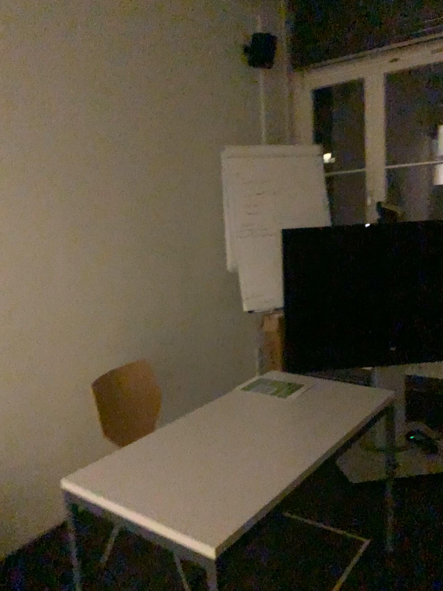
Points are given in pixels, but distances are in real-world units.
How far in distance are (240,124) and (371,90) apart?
115 centimetres

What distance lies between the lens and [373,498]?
8.23 ft

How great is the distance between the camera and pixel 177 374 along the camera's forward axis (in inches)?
127

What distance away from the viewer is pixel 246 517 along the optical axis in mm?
1238

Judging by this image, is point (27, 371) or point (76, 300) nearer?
point (27, 371)

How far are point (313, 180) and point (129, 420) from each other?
2.04 metres

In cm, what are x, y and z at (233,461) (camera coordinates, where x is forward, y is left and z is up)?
(152, -4, -53)

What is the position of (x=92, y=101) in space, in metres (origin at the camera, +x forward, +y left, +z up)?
(2.56, 0.66, 0.97)

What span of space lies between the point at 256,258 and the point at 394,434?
137cm

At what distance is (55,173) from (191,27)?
1.51 m

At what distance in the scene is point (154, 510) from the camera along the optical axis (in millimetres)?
1284

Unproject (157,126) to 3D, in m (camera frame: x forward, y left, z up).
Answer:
(2.96, 0.38, 0.97)

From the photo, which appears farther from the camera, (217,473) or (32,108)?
(32,108)

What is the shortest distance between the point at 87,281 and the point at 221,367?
54.1 inches

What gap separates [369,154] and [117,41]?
2237mm

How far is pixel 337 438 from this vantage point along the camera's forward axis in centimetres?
162

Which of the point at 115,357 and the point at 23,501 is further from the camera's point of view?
the point at 115,357

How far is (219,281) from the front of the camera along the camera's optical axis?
11.7 ft

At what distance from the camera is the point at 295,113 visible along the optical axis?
14.0 feet

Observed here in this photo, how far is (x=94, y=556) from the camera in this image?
2211 millimetres

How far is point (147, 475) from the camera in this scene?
1.46 m

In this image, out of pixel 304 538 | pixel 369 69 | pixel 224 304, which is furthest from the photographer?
pixel 369 69

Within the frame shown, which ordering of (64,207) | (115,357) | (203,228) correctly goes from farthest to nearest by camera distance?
1. (203,228)
2. (115,357)
3. (64,207)
